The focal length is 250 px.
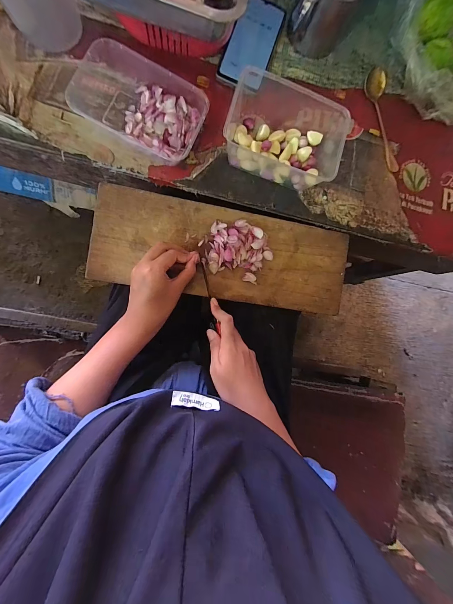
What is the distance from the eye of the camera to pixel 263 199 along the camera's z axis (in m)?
0.423

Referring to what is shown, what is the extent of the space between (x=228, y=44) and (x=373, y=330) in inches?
45.47

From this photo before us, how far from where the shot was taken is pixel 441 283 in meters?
1.210

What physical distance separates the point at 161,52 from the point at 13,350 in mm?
629

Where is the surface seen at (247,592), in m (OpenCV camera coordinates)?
(0.012, 0.168, 0.146)

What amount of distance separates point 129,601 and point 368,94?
2.263 ft

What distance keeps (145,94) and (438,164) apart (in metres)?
0.544

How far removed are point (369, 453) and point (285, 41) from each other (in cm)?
87.7

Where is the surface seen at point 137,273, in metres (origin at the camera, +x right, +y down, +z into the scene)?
(-0.119, -0.038, 0.339)

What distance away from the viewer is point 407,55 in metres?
0.419

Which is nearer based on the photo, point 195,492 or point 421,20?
point 195,492

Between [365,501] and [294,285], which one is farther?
[365,501]

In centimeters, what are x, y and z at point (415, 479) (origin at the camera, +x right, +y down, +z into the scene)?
(84.8, 79.9, 113.6)

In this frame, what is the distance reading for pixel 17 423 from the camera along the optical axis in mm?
305

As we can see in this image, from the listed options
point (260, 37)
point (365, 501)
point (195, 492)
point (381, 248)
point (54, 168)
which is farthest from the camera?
point (381, 248)

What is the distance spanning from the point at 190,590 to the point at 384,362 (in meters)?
1.270

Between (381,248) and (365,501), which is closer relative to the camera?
(365,501)

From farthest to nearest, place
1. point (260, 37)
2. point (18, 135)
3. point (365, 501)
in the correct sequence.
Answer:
point (365, 501)
point (260, 37)
point (18, 135)

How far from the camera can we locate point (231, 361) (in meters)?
0.350

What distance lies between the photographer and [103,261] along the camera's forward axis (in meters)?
0.385

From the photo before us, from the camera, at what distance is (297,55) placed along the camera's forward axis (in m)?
0.441

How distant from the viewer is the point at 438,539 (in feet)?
3.137

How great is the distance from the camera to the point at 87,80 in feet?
1.240
